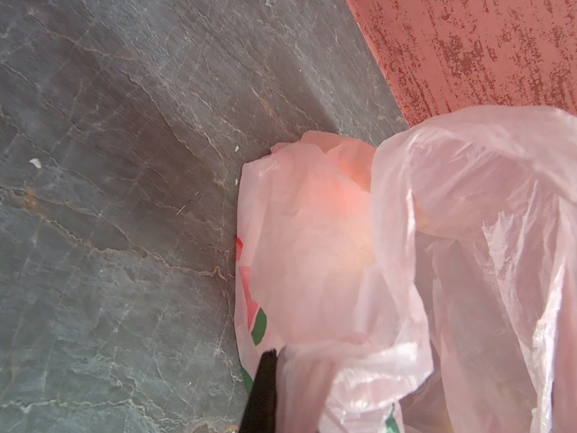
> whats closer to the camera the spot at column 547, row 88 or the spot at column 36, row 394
The spot at column 36, row 394.
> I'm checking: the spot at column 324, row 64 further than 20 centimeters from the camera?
Yes.
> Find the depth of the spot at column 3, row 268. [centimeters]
~15 centimeters.
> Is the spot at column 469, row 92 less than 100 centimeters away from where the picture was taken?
Yes.
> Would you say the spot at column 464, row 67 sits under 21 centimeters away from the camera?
No.
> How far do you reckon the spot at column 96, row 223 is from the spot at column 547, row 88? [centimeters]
~62 centimeters.
